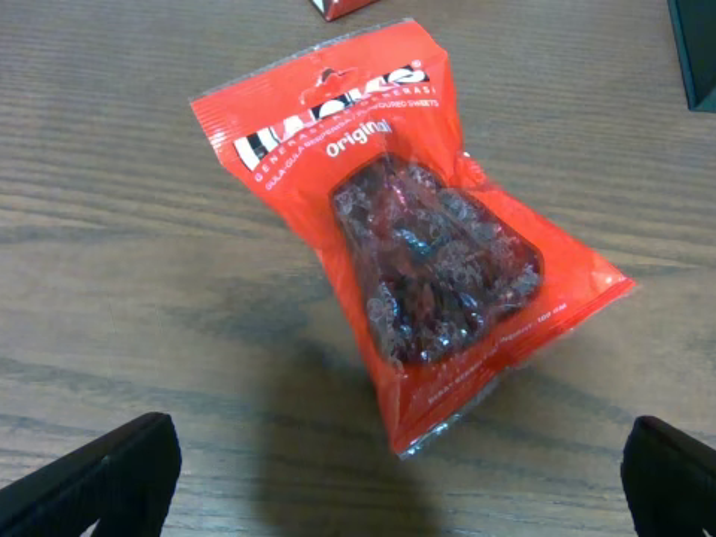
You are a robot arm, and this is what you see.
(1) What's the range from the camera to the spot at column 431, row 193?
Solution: Approximately 0.186 m
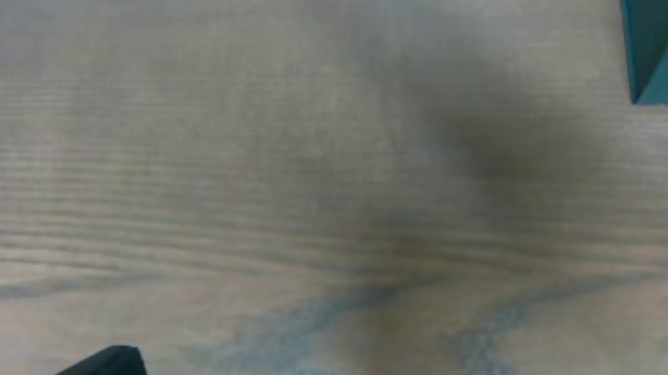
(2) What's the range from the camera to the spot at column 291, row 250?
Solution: Approximately 0.306 m
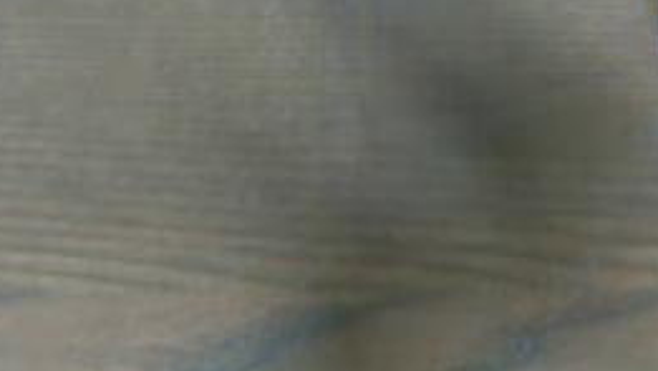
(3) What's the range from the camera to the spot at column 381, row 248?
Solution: Approximately 0.296 m
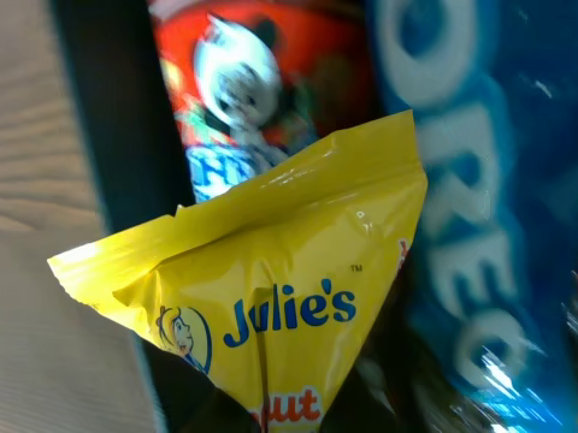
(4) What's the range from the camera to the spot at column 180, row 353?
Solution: Approximately 0.075 m
